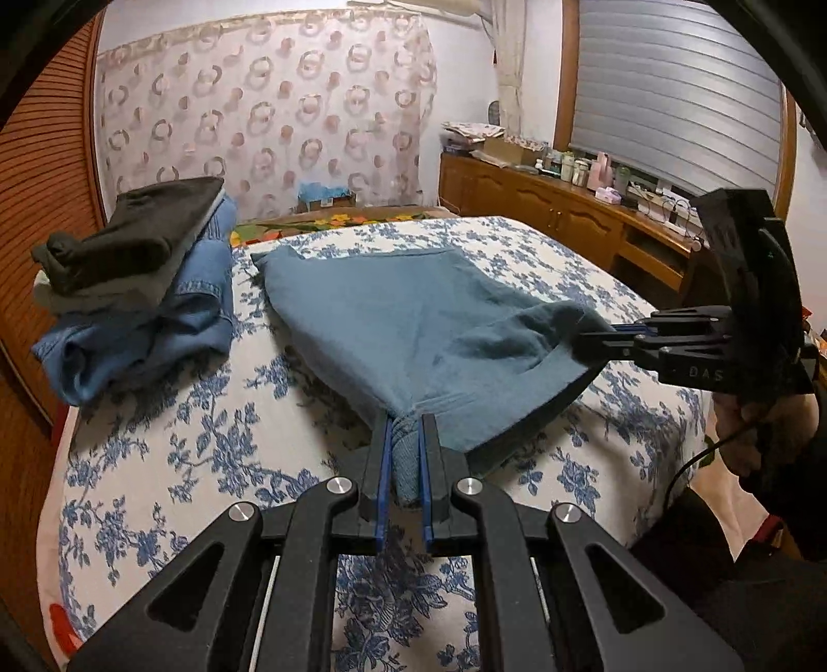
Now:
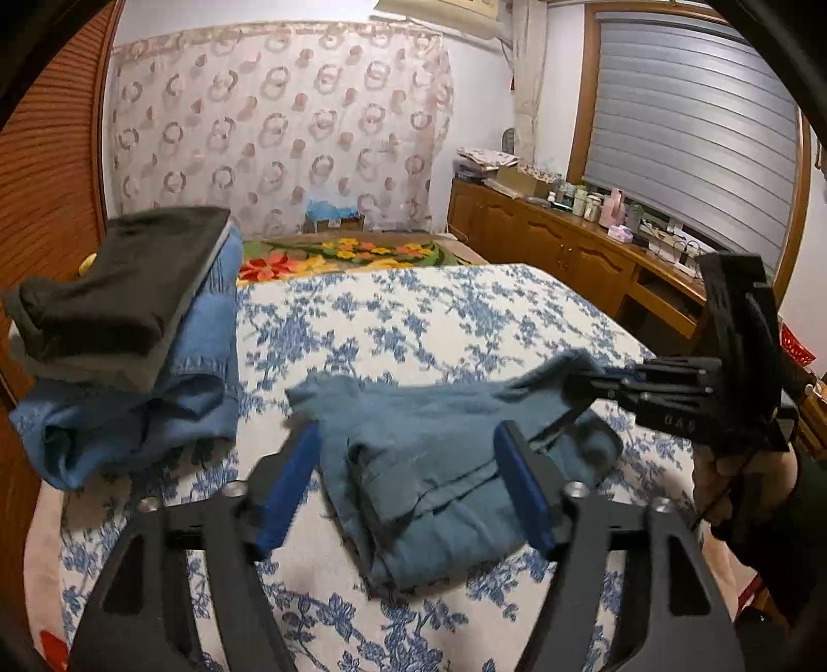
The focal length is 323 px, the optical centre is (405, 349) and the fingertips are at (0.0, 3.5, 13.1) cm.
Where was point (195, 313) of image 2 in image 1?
[196, 253]
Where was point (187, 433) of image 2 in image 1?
[186, 346]
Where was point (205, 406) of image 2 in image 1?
[203, 322]
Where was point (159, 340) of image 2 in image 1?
[168, 260]
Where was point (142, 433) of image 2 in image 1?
[148, 349]
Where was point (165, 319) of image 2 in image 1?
[173, 244]
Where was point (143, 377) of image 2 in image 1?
[152, 290]
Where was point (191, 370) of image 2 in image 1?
[192, 290]
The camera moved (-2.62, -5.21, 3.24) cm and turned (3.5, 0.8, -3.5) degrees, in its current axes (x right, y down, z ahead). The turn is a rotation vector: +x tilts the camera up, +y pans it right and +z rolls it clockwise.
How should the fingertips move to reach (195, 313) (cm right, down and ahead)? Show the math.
In image 1: (196, 253)
Lens distortion: too large to triangulate
Depth by eye: about 18.5 cm
Right of the camera: about -14.4 cm
Down from the camera: about -2.5 cm
Offset = (right, down, depth) - fingertips = (-14.4, -2.5, 18.5) - (0.0, 3.5, 13.1) = (-14.4, -6.0, 5.4) cm
If I closed now, would that point be between the fingertips? no
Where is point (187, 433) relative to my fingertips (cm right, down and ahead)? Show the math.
In image 1: (186, 346)
Lens distortion: too large to triangulate
Depth by eye: about 15.8 cm
Right of the camera: about -13.2 cm
Down from the camera: about 5.1 cm
Offset = (right, down, depth) - fingertips = (-13.2, 5.1, 15.8) - (0.0, 3.5, 13.1) = (-13.2, 1.6, 2.7) cm
If I closed now, would that point be between the fingertips? no
